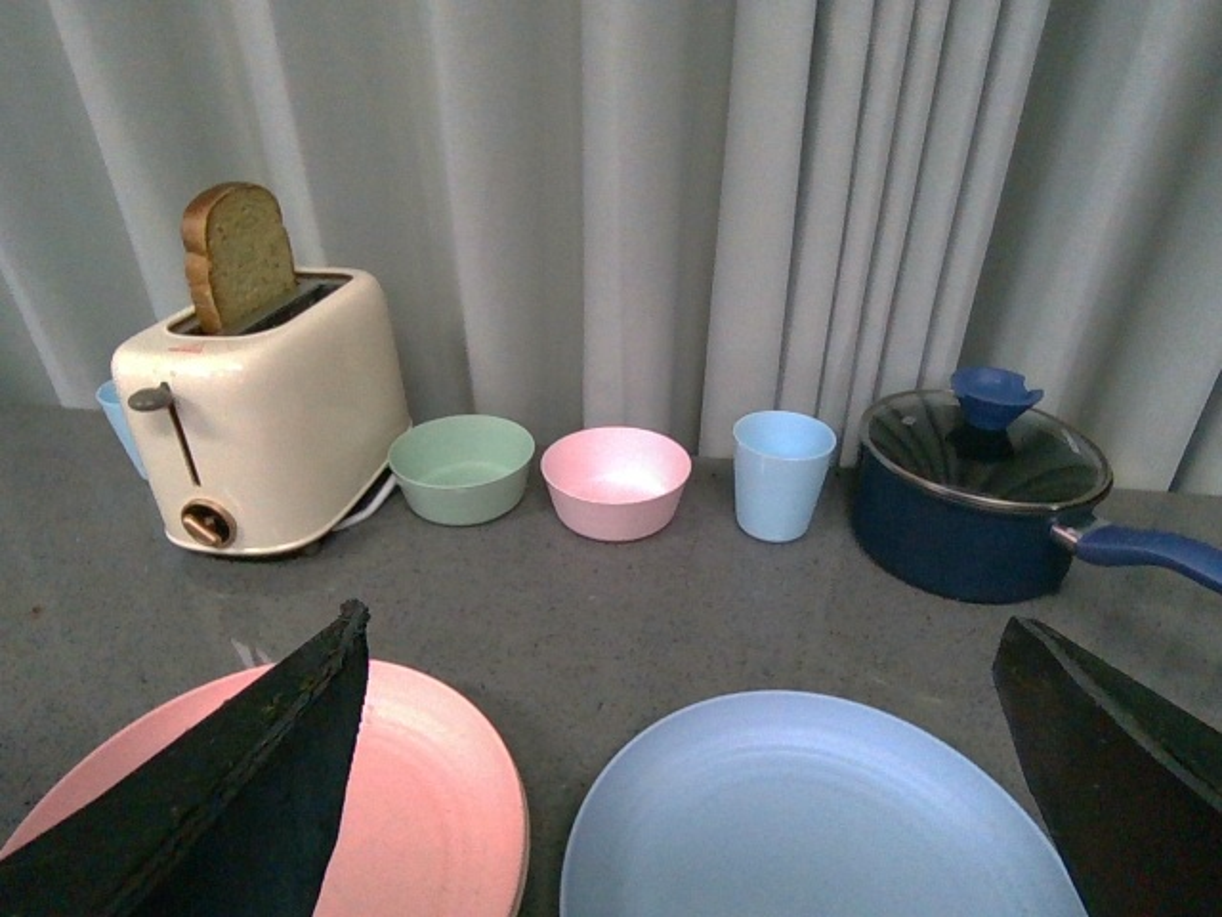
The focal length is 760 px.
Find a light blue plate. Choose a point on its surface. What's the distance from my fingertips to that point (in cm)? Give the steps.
Where the fingertips would meet: pixel (671, 638), depth ≈ 10.0 cm
Light blue plate: pixel (774, 803), depth ≈ 38.4 cm
Ahead = object depth − fingertip depth = 38.4 − 10.0 = 28.4 cm
Right of the fingertips ≈ 7.5 cm
Down from the fingertips ≈ 14.8 cm
Distance = √(ahead² + right² + down²) = √(28.4² + 7.5² + 14.8²) = 32.9 cm
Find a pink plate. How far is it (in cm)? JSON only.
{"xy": [434, 845], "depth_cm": 35.4}
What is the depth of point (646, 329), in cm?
62.9
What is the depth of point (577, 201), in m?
0.607
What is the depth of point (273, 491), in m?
0.515
